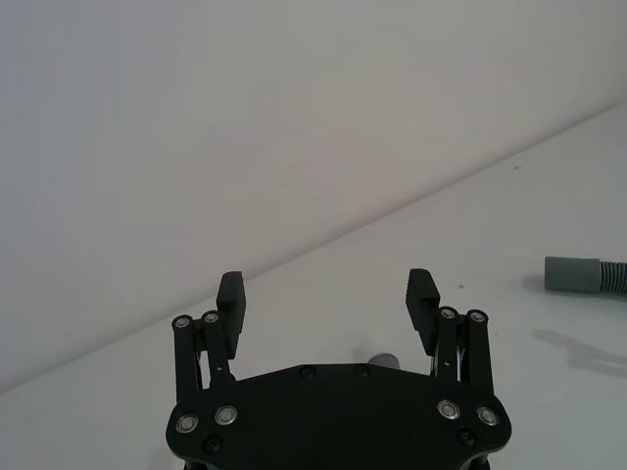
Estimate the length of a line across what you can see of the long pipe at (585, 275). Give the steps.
Actual size: about 2.9 cm
Endpoints: (584, 293), (586, 259)
Size in the image = sqrt((586 - 584)^2 + (293 - 259)^2) = 34 px
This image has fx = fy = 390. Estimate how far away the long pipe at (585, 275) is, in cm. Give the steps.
Depth = focal length * actual size / size in the image = 390 * 2.9 / 34 = 33.3 cm
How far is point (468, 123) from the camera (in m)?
0.54
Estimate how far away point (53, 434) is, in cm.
34.4
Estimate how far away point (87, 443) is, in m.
0.33
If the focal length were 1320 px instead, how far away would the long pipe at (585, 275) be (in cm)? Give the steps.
Depth = focal length * actual size / size in the image = 1320 * 2.9 / 34 = 112.6 cm
